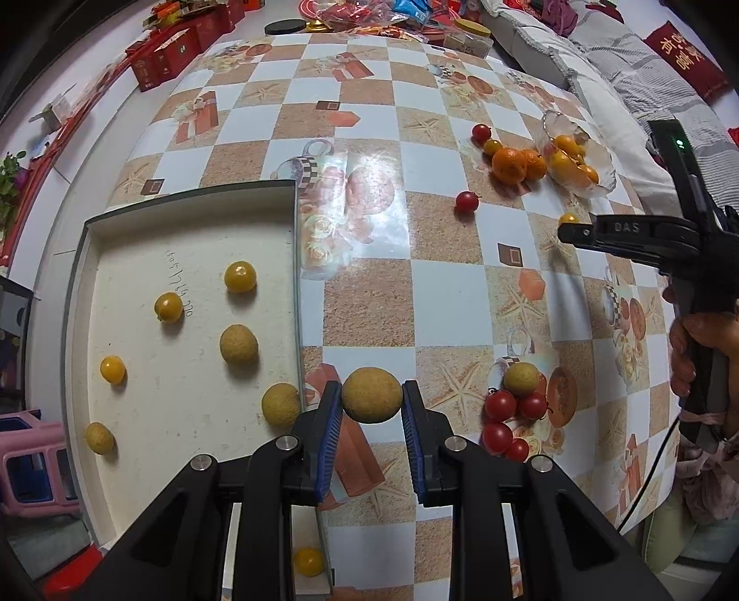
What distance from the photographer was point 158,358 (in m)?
0.17

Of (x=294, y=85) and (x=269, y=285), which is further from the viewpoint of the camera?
(x=294, y=85)

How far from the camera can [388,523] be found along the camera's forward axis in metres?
0.17

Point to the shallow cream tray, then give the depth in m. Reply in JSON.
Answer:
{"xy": [184, 258], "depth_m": 0.185}

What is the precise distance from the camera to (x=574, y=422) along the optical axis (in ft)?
0.66

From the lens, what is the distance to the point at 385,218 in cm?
22.0

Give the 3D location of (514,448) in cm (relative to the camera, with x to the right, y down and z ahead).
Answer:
(10.4, 9.8, 17.5)

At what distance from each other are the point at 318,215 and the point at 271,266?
2.21 inches

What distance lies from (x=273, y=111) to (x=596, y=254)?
1.311 ft

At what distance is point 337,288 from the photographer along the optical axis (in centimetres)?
20.2

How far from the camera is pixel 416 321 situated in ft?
0.67

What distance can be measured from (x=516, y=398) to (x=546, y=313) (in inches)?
3.32

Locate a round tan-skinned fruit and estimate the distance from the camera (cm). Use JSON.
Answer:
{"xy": [372, 401], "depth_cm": 10.7}

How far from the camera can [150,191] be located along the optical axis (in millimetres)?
198

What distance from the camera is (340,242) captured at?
0.692 ft

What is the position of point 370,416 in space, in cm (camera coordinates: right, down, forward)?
(-0.1, 4.0, 10.7)

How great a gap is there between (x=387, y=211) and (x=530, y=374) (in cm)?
16.9

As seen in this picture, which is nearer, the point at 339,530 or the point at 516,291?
the point at 339,530

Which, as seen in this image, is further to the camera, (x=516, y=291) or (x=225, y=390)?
(x=516, y=291)
